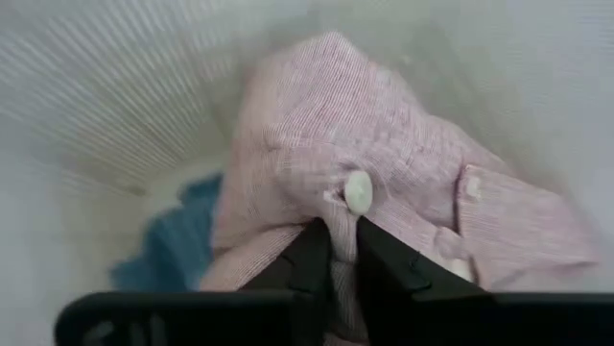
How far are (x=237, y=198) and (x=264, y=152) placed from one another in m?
0.020

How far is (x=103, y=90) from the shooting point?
141 mm

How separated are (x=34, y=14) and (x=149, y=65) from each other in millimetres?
46

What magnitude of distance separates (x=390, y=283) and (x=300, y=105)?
0.231 ft

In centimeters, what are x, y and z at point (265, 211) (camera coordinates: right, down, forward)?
(-1.5, 1.3, 10.6)

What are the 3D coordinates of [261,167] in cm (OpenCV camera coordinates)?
(-1.6, -0.2, 10.7)

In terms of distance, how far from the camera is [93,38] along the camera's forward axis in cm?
11.7

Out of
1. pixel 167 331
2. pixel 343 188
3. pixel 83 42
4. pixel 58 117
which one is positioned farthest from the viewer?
pixel 58 117

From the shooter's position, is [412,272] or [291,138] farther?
[291,138]

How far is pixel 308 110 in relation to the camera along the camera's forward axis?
0.365 ft

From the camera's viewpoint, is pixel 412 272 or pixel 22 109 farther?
pixel 22 109

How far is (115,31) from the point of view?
118 mm

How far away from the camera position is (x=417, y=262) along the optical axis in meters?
0.069

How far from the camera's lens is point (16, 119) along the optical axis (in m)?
0.127

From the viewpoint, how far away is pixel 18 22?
99 mm

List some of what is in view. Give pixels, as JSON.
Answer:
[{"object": "pink shirt", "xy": [384, 174]}]

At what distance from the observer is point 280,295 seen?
35 mm
